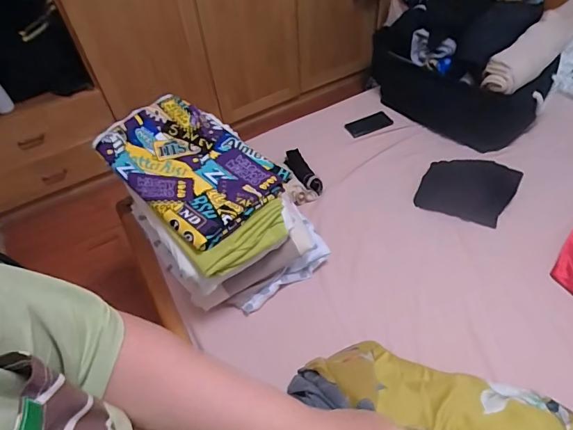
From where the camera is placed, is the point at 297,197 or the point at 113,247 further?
the point at 113,247

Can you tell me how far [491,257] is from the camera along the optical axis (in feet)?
3.616

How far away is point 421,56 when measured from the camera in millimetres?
1284

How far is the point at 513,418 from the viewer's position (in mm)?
725

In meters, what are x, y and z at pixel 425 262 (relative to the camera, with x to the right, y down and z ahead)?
(0.380, 0.131, 1.133)

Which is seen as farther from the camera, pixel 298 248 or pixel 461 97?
pixel 461 97

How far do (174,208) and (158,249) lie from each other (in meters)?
0.287

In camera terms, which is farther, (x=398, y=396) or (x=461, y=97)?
(x=461, y=97)

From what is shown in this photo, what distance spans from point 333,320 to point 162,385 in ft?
2.807

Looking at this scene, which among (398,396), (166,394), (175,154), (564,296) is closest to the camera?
(166,394)

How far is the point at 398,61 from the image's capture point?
53.11 inches

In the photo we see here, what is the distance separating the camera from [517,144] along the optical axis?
1306 mm

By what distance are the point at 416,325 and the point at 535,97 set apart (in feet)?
2.423

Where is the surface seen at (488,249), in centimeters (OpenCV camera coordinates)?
(54.1, 9.2, 110.7)

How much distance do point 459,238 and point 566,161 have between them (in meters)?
0.446

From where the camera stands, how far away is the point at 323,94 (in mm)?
2266

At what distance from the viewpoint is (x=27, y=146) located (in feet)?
5.407

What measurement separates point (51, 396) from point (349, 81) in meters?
2.247

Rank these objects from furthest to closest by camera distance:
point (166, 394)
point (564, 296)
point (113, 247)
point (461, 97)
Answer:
point (113, 247) > point (461, 97) > point (564, 296) > point (166, 394)

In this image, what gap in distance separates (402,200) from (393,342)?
395mm

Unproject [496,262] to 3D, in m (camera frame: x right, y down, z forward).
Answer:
(0.557, 0.127, 1.098)

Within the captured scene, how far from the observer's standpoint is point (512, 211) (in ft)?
3.675

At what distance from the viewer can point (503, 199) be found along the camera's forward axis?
3.713 feet
